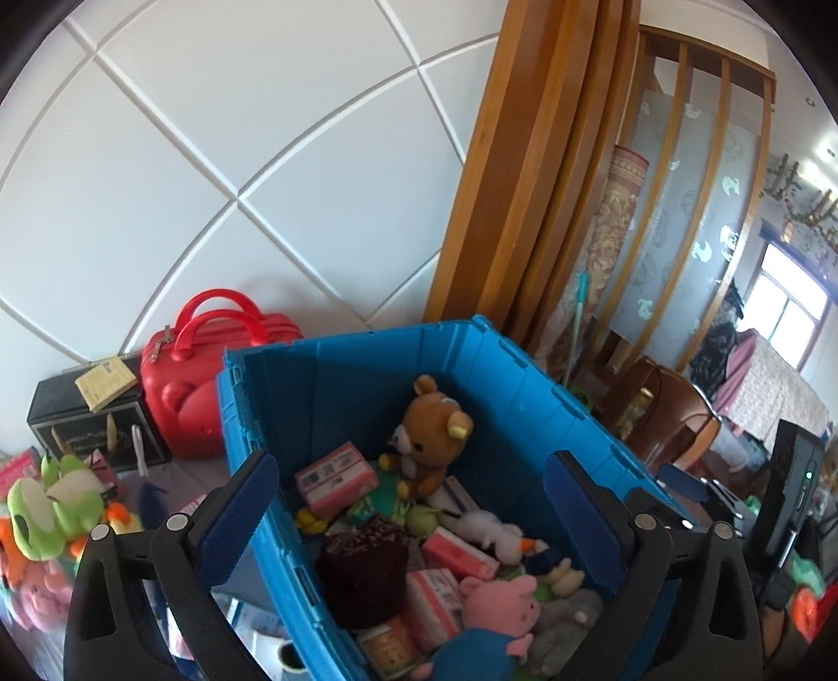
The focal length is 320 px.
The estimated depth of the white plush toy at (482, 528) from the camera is 45.2 cm.
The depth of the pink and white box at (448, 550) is 41.3 cm.
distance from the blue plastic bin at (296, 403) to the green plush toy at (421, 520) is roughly 27.0 cm
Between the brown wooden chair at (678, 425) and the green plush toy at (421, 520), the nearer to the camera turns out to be the green plush toy.
